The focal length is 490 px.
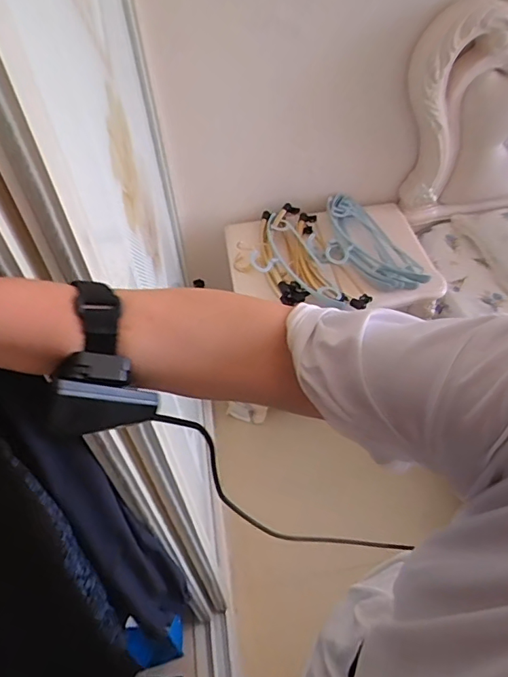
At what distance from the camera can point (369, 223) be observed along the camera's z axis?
4.580 feet

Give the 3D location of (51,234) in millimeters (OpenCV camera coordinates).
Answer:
(-145, -75, 351)

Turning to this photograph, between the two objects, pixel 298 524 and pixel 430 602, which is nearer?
pixel 430 602

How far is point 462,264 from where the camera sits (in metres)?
1.412

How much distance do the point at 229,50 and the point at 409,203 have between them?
0.660 meters

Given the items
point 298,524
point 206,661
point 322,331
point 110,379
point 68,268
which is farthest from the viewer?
point 298,524

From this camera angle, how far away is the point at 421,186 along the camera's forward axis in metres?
1.419

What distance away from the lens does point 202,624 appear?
1167 millimetres

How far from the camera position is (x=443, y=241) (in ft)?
4.826

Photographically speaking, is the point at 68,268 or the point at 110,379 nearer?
the point at 110,379

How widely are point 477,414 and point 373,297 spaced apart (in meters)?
0.982

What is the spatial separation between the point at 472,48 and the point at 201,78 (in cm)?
70.7

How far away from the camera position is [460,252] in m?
1.436

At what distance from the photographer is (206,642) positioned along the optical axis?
115.0 centimetres

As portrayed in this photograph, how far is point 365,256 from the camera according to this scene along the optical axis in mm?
1305

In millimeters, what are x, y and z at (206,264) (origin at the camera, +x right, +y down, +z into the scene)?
(-157, -247, 1627)

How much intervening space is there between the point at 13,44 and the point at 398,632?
44.8 cm

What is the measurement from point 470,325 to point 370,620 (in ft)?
1.067

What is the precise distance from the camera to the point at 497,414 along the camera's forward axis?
0.880 ft

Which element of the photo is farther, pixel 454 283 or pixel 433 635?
pixel 454 283

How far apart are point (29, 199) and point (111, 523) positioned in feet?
1.433

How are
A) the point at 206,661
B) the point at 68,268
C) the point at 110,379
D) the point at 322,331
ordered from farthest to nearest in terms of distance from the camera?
the point at 206,661 → the point at 68,268 → the point at 322,331 → the point at 110,379

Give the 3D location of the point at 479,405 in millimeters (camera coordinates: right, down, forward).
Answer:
(125, 38, 272)
